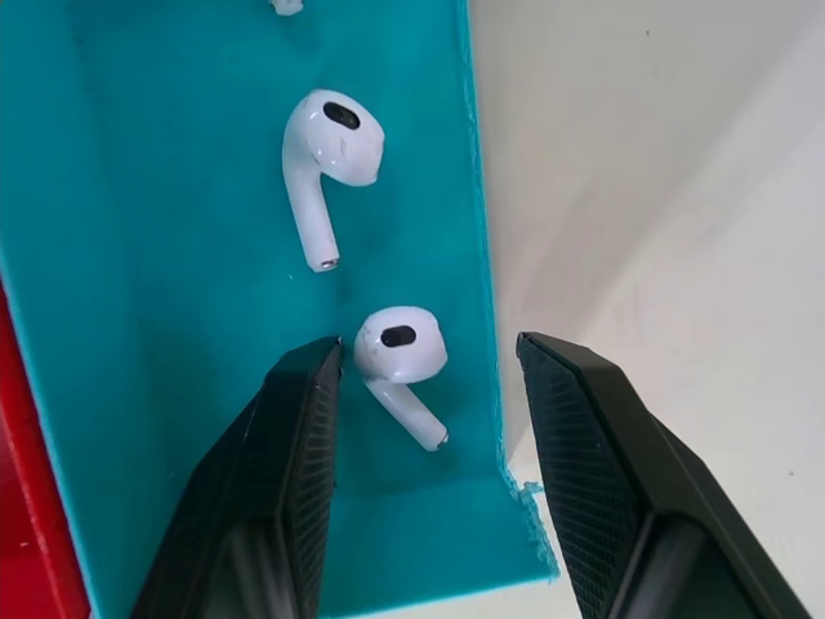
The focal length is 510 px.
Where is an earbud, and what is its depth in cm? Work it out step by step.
Position in the image: (400, 342)
Opposite edges: (400, 307), (401, 423)
Size in pixels = sqrt((401 - 400)^2 + (423 - 307)^2) = 116 px
Actual size: about 2.4 cm
Depth = focal length * actual size / size in pixels = 510 * 2.4 / 116 = 10.6 cm
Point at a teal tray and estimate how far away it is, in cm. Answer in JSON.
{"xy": [159, 283], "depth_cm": 10.2}
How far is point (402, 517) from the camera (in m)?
0.11
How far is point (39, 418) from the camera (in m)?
0.07
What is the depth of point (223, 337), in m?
0.11
